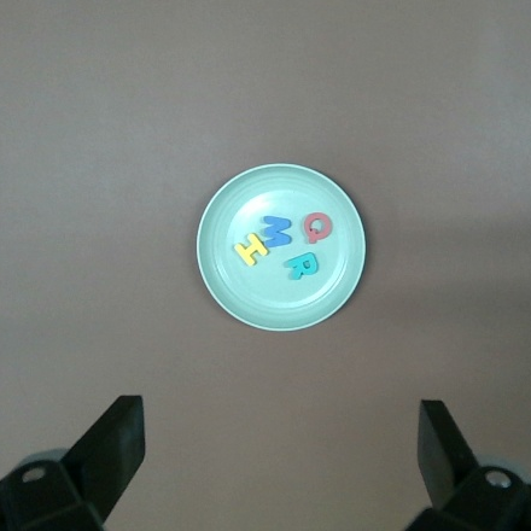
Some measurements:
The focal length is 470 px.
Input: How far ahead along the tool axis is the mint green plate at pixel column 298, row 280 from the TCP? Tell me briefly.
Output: 41.2 centimeters.
